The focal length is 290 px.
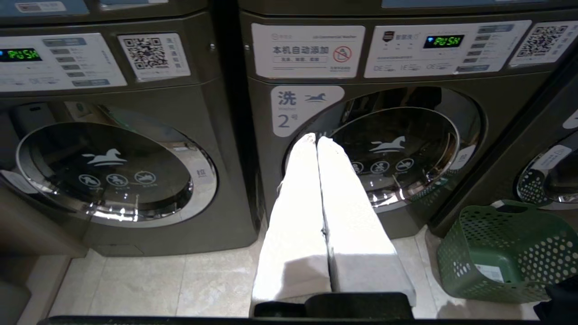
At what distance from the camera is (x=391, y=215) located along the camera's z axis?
1.076 m

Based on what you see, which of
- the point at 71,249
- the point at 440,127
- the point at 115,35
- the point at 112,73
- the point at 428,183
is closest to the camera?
the point at 115,35

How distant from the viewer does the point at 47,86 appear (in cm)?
54.3

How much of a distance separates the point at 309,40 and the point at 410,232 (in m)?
1.007

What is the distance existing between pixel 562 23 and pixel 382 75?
0.320m

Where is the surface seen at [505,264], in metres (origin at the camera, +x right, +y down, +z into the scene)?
(0.892, 0.406, 1.225)

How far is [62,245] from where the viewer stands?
3.720 feet

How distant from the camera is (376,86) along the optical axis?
1.964 feet

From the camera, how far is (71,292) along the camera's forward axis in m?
1.168

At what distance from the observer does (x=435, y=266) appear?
1232 mm

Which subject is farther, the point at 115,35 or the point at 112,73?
the point at 112,73

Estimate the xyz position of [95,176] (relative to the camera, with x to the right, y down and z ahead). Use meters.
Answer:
(-0.523, 0.028, 0.796)

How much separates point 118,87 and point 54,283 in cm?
102.8

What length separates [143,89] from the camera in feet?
1.897

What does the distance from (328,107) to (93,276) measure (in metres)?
1.200

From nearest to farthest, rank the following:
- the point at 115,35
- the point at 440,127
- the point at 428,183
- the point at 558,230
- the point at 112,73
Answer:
the point at 115,35 < the point at 112,73 < the point at 440,127 < the point at 428,183 < the point at 558,230

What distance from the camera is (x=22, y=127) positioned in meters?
0.636

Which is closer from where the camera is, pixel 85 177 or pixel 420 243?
pixel 85 177

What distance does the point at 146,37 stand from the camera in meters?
0.499

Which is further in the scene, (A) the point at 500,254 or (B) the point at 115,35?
(A) the point at 500,254

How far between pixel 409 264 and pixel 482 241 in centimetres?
31.4

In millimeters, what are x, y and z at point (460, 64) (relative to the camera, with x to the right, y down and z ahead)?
(327, -196, 569)

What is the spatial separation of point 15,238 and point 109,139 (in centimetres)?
75.0
